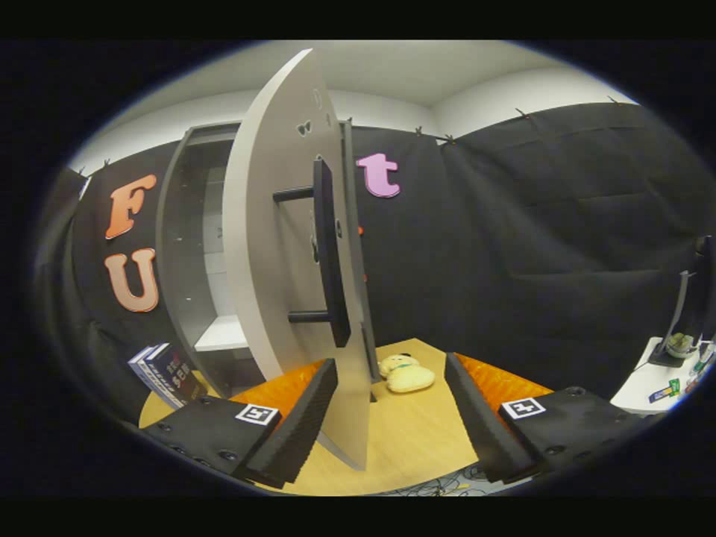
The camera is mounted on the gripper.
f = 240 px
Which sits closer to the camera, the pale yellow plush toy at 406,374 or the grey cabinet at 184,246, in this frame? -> grey cabinet
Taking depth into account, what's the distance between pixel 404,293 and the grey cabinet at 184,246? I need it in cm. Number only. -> 96
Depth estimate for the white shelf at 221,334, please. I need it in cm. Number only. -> 51
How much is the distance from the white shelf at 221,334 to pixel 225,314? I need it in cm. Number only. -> 18
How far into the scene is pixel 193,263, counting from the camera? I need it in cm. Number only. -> 54
